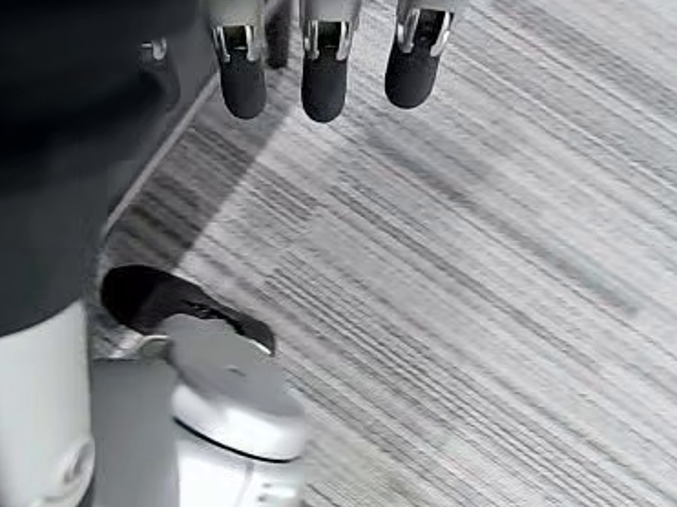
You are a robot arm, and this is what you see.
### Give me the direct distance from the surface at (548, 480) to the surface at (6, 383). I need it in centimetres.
62.6

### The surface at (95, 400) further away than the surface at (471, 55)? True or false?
false

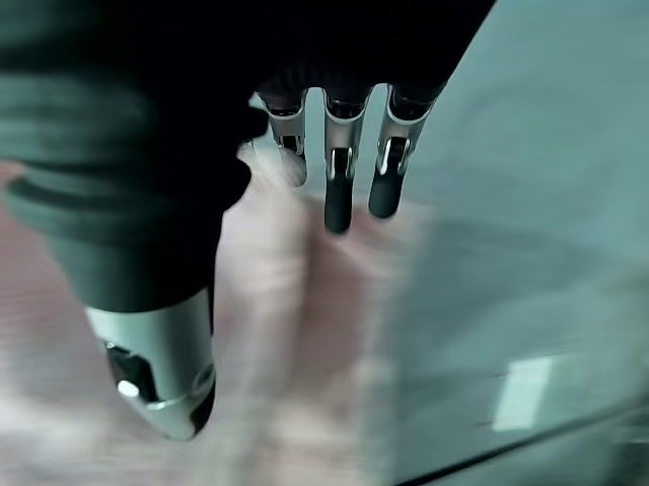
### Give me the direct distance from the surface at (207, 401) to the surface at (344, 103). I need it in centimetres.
10.6

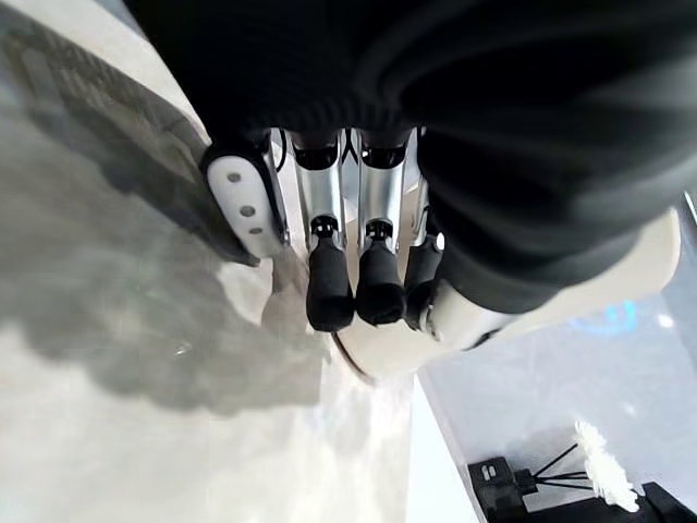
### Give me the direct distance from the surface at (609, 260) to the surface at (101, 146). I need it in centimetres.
12.1

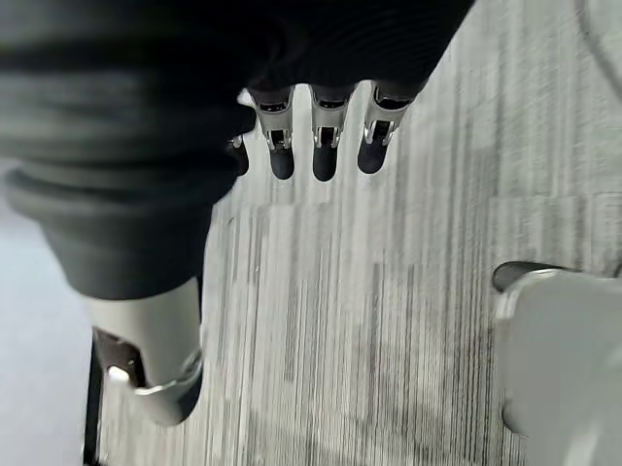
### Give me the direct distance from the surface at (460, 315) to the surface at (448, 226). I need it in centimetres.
17.0

